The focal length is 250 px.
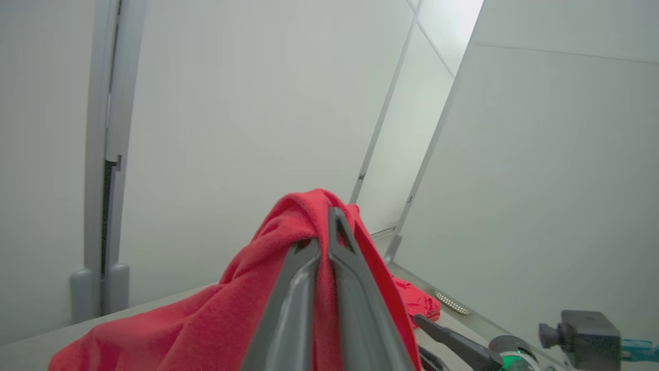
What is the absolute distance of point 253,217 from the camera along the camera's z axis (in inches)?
23.91

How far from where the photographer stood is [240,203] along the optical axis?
0.588 meters
